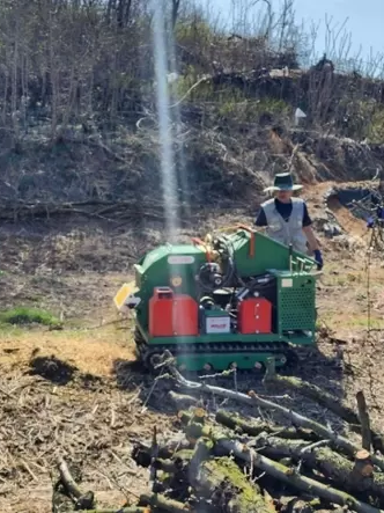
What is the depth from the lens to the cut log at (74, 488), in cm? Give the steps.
Edge pixels: (57, 463), (94, 506)
Actual span across the line of sight ~ 32.2 cm
Apparent span = sqrt((94 - 57)**2 + (506 - 463)**2) = 57 px
Focal length ~ 780 px
Depth = focal length * actual span / apparent span = 780 * 32.2 / 57 = 440.6 cm
